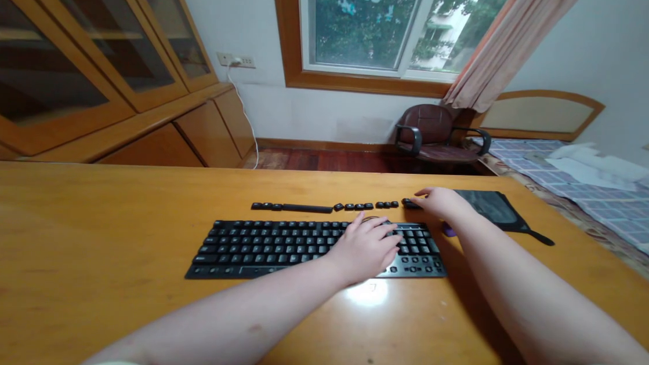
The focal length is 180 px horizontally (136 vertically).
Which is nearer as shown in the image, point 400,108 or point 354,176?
point 354,176

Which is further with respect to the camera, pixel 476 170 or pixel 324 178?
pixel 476 170

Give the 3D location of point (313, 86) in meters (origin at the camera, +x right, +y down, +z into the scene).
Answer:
(-0.088, -1.014, 1.406)

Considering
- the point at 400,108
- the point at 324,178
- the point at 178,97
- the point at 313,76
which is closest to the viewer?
the point at 324,178

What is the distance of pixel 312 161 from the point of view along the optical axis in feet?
5.837

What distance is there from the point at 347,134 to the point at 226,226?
5.584ft

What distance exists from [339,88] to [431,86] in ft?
2.404

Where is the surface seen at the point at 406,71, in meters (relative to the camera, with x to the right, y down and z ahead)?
(0.613, -1.115, 1.268)

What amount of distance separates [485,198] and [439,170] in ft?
4.296

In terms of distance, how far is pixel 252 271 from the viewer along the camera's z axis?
322 mm

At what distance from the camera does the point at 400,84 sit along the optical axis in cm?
133.3

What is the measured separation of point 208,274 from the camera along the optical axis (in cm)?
32.2

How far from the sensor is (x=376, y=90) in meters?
1.405

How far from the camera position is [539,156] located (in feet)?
4.072

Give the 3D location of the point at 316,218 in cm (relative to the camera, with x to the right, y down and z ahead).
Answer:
(-1.6, 10.0, 39.0)

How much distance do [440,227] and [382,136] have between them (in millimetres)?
1589

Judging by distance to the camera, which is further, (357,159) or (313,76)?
(357,159)

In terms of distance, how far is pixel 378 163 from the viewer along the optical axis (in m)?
1.784

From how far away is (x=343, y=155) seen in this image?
1.863 m

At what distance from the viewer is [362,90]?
4.594 feet

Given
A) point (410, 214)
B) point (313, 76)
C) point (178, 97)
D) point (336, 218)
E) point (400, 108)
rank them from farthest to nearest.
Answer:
point (400, 108)
point (313, 76)
point (178, 97)
point (410, 214)
point (336, 218)

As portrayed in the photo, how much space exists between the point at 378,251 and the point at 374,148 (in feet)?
5.907

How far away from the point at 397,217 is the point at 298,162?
1459mm
